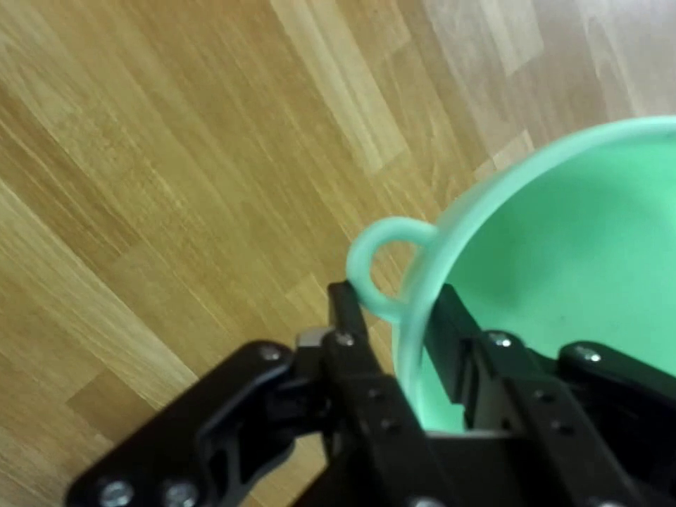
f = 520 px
Of the green bowl at 611,282 and the surface at 462,439, which sits deeper in the scene? the green bowl at 611,282
camera to the surface at 117,128 longer than camera to the surface at 430,329? yes
Out of the surface at 182,132 and the surface at 430,110, which one is the farther away? the surface at 430,110
When you look at this photo, can you tell me which of the two, the surface at 570,250 or the surface at 252,213, is positioned farther away from the camera that took it? the surface at 252,213
Measure the surface at 430,110 to the surface at 117,128, straight line. around 16 cm
